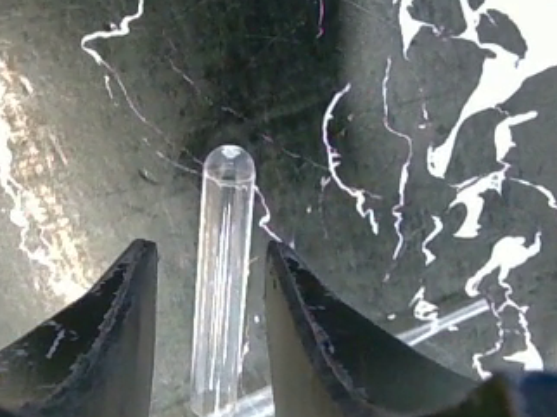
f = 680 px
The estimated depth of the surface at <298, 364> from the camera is 9 cm.
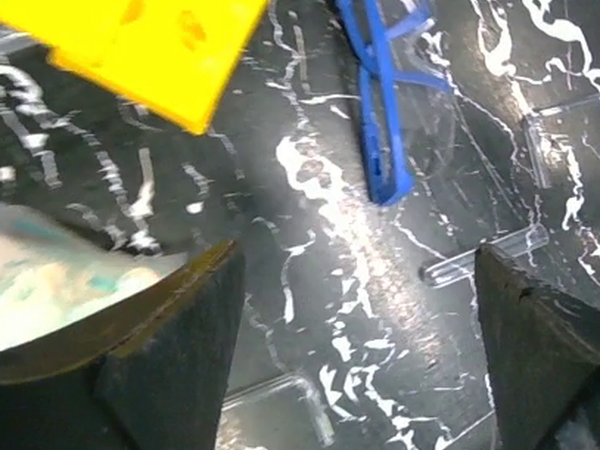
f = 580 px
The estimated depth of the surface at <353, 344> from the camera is 33 cm.
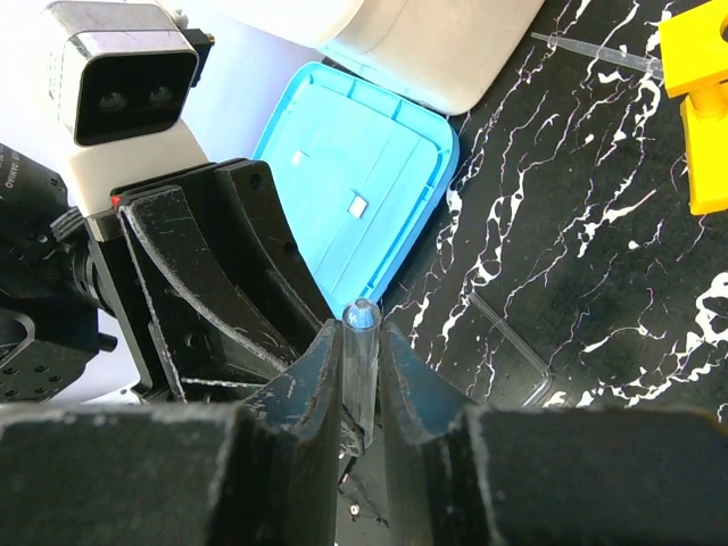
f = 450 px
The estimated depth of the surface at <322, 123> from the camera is 56 cm.
